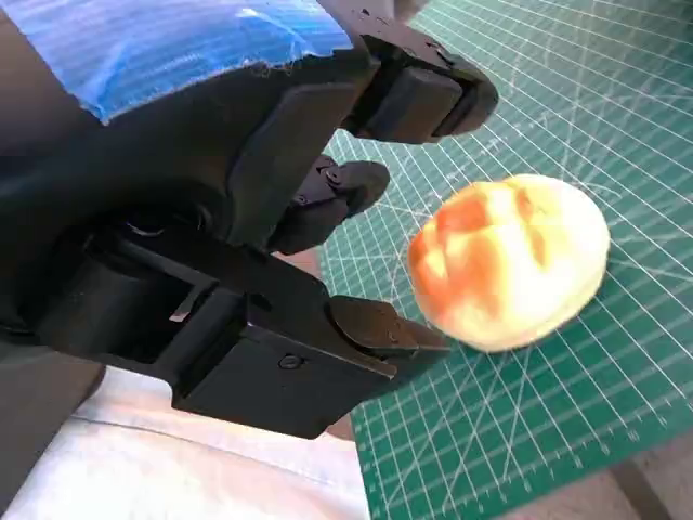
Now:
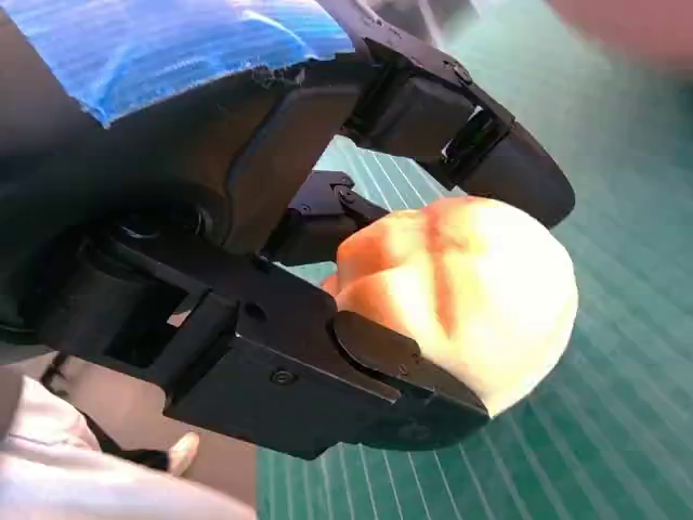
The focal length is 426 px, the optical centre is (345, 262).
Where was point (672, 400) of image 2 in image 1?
[655, 234]
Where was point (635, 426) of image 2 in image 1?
[628, 255]
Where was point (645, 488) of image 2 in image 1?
[633, 290]
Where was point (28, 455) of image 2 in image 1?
hidden
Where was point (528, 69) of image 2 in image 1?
out of view
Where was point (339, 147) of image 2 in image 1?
hidden
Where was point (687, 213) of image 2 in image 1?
[676, 102]
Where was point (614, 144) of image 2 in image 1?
[620, 51]
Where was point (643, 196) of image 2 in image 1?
[642, 92]
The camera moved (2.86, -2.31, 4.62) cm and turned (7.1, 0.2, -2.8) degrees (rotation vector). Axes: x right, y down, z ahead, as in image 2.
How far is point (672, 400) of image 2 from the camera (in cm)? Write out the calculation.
Match in image 1: (655, 234)
Lens distortion: small
Without the rotation = (655, 234) rotated by (-7.1, -0.2, 2.8) degrees = (653, 302)
Parallax in y = 302 - 400 = -98 px
Pixels from centre = 302 - 262 = 40 px
Depth = (focal length · move down - pixels from centre · move ahead) / parallax = (426 · (-2.31) - 40 · 4.62) / (-98) = (-984.06 - 184.8) / (-98) = -1168.86 / (-98) = 11.9 cm
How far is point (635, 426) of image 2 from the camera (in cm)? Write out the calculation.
Match in image 1: (628, 255)
Lens distortion: small
Without the rotation = (628, 255) rotated by (-7.1, -0.2, 2.8) degrees = (627, 322)
Parallax in y = 322 - 426 = -104 px
Pixels from centre = 322 - 262 = 60 px
Depth = (focal length · move down - pixels from centre · move ahead) / parallax = (426 · (-2.31) - 60 · 4.62) / (-104) = (-984.06 - 277.2) / (-104) = -1261.26 / (-104) = 12.1 cm
